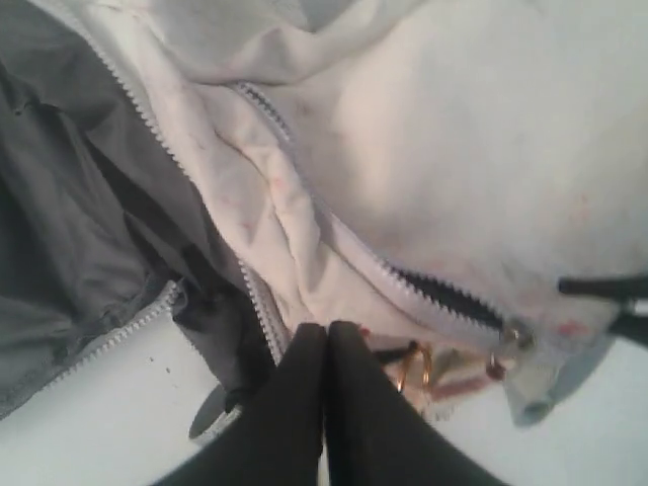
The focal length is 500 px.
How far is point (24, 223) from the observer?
23.7 centimetres

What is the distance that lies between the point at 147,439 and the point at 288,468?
248mm

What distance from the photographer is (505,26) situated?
0.898ft

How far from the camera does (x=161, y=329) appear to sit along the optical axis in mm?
278

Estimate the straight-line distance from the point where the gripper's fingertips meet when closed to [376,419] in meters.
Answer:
0.044

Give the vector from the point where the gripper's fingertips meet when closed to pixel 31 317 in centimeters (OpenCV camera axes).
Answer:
(-13.8, 1.4, 11.8)

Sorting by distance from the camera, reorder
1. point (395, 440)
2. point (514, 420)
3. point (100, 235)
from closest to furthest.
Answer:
point (395, 440), point (100, 235), point (514, 420)

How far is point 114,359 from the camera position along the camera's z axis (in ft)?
0.878

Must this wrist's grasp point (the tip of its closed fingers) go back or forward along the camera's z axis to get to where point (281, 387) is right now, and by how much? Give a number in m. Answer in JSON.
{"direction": "back", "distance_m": 0.035}

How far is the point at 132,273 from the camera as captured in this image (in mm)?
241

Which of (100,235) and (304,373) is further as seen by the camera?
(100,235)

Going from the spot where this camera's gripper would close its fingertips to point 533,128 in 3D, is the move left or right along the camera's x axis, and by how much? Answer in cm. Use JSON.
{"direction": "right", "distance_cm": 11.6}

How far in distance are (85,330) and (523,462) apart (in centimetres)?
30.9

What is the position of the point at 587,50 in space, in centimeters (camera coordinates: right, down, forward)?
(15.3, -9.9, 29.1)

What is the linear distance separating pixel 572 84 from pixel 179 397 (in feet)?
0.935

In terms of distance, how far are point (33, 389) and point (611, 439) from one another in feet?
1.333

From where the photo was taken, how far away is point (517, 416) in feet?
1.190

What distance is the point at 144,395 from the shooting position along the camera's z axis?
10.83 inches

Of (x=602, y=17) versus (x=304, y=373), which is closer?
(x=304, y=373)

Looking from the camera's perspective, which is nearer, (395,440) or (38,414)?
(395,440)

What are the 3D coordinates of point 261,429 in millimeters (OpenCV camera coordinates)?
(-9, 30, 72)

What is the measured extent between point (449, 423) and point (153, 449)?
7.46 inches

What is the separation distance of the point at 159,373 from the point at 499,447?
24.1 centimetres

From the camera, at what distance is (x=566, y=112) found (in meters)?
0.287

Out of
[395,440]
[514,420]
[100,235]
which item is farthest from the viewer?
[514,420]

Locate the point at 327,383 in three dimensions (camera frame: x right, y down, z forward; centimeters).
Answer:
(0.1, 3.2, 9.9)

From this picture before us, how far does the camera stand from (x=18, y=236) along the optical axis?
0.236 m
